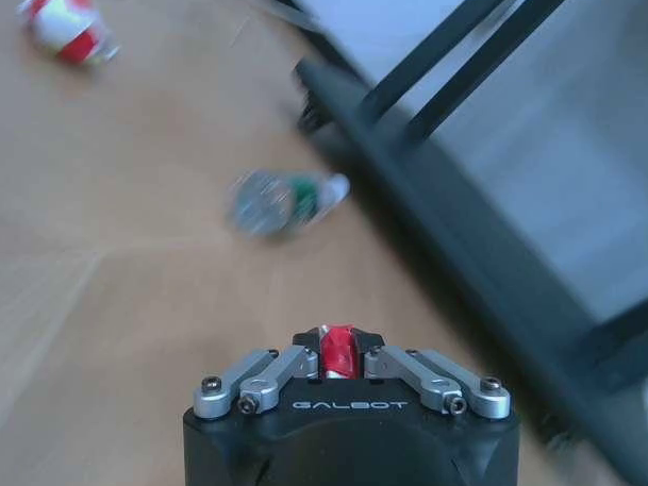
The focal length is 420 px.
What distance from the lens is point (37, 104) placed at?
0.333m

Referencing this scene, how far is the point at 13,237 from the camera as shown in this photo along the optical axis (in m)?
0.248

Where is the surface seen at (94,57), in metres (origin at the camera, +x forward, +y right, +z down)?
(0.396, -0.222, -0.179)

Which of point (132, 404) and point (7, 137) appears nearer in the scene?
point (132, 404)

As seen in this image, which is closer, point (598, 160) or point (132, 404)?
point (132, 404)

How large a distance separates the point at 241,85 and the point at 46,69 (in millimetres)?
314

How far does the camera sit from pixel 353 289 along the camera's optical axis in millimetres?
466

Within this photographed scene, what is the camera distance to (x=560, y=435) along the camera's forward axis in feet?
1.613

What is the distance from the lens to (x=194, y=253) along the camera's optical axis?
0.340 metres

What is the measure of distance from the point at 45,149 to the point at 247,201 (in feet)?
0.538

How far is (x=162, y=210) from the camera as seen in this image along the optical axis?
1.145ft

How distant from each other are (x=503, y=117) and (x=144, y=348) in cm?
87.4

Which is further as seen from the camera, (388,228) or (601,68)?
(601,68)

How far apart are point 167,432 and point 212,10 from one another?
0.803 m

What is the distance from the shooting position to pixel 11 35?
0.368 m

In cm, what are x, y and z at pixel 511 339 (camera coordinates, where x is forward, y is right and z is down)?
(48.1, 21.6, 11.2)

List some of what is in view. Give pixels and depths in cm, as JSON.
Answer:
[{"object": "crumpled red-and-white wrapper", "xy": [66, 24], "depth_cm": 36.1}, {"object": "green label", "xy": [302, 199], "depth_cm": 41.0}]

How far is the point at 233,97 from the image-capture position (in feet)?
1.956
